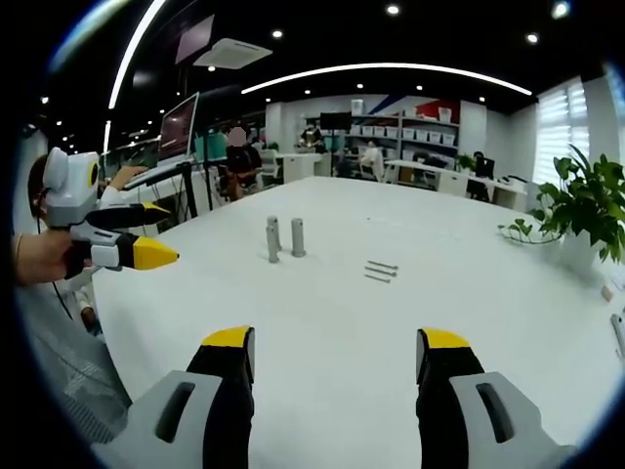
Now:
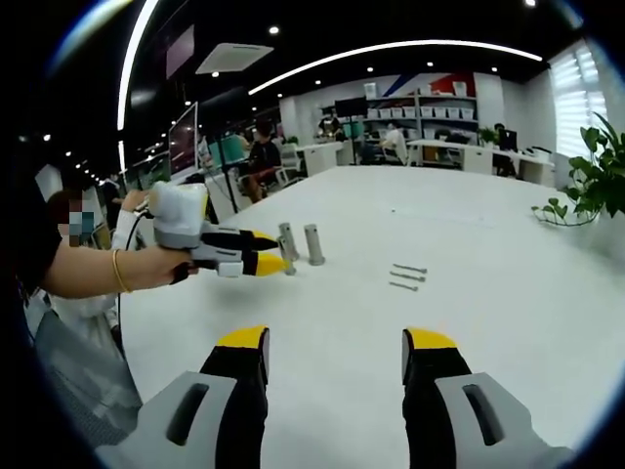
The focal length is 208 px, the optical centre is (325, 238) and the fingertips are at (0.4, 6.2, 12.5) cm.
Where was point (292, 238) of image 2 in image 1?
[278, 231]
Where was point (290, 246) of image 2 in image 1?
[276, 237]
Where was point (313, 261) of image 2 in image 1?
[296, 253]
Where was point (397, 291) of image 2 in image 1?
[371, 282]
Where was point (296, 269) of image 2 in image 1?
[279, 258]
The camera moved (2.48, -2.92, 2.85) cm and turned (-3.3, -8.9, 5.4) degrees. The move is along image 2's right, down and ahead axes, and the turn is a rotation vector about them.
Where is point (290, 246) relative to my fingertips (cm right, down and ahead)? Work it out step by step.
Same point in image 1: (276, 237)
Lens distortion: too large to triangulate
Estimated depth ≈ 34.2 cm
Right of the camera ≈ -5.9 cm
Down from the camera ≈ 1.4 cm
Offset = (right, down, depth) - fingertips = (-5.9, 1.4, 34.2) - (0.4, 6.2, 12.5) = (-6.3, -4.8, 21.7) cm
If I closed now, would that point be between the fingertips? no
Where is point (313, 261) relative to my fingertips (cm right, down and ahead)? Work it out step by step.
Same point in image 1: (296, 253)
Lens distortion: small
With the camera's turn undone = (296, 253) rotated by (3.3, 8.9, -5.4) degrees = (329, 242)
Parallax in y = 242 - 261 = -19 px
Pixels from centre = 242 - 238 = 4 px
Depth = (focal length × move down - pixels from centre × move ahead) / parallax = (208 × (-2.92) - 4 × 2.85) / (-19) = (-607.36 - 11.4) / (-19) = -618.76 / (-19) = 32.6 cm
Right of the camera = (x - centre x) × depth / focal length = (313 - 325) × 32.6 / 208 = -1.9 cm
Down from the camera = (y - centre y) × depth / focal length = (261 - 238) × 32.6 / 208 = 3.6 cm
Offset = (right, down, depth) - fingertips = (-1.9, 3.6, 32.6) - (0.4, 6.2, 12.5) = (-2.3, -2.6, 20.1) cm
If I closed now, would that point be between the fingertips? no
